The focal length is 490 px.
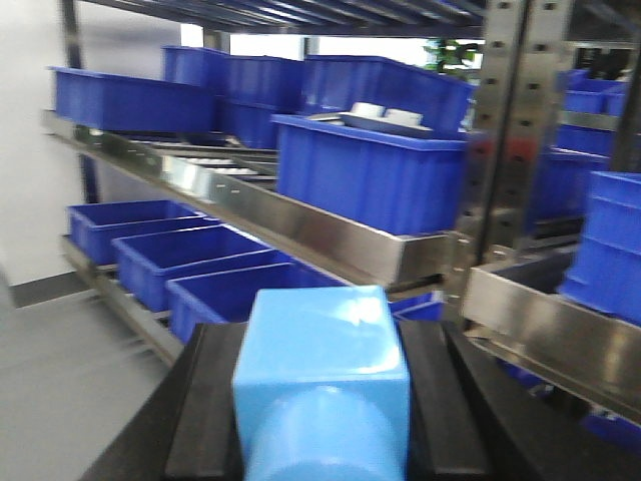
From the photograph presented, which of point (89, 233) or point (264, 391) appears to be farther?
point (89, 233)

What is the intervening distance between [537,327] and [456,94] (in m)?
1.074

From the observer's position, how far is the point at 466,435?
0.083 m

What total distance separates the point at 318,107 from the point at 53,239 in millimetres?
1418

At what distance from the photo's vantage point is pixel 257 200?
39.83 inches

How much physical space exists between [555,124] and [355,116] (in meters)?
0.317

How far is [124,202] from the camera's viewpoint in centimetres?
218.8

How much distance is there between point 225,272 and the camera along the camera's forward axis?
1567 mm

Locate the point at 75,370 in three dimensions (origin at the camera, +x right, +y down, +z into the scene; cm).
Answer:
(-88.9, 53.5, 183.0)

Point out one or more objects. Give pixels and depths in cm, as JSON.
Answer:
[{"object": "light blue block", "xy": [323, 352], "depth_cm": 9.3}]

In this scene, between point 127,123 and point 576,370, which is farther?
point 127,123

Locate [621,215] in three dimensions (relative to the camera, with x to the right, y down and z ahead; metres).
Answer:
(0.355, -0.010, 0.587)

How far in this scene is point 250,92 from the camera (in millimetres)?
1752

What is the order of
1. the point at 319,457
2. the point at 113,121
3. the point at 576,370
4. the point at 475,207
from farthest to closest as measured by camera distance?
the point at 113,121, the point at 475,207, the point at 576,370, the point at 319,457

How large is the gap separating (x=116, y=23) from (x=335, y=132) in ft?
5.457

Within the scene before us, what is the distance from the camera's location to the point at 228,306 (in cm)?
157.8

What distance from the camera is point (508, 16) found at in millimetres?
746

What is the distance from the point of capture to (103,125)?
1562 mm
